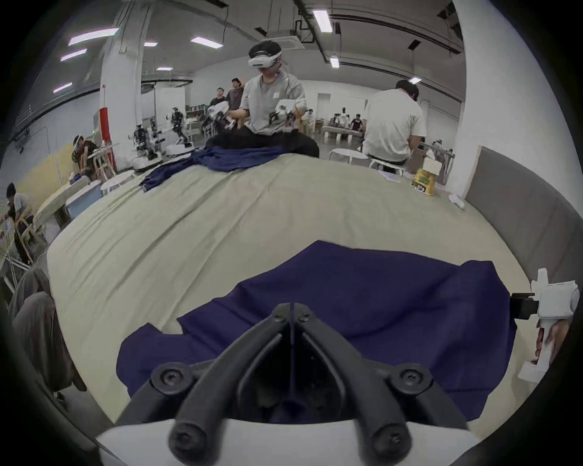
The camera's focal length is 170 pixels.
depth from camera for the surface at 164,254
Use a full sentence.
In camera coordinates, the surface at 164,254 has a depth of 267 millimetres.
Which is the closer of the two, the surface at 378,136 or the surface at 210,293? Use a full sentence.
Of the surface at 378,136 and the surface at 210,293, the lower depth value goes to the surface at 210,293.
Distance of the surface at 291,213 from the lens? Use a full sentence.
From the lens, the surface at 291,213 is about 392 millimetres away.
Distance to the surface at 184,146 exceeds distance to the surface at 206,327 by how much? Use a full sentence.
The additional distance from the camera to the surface at 184,146, beyond the surface at 206,327, is 2758 millimetres.
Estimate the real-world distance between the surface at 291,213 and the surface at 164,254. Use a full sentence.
The straight-line distance between the surface at 291,213 and the surface at 164,254 is 283 millimetres.
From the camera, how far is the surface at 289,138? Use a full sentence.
The camera sees the surface at 289,138 at a depth of 982 millimetres.
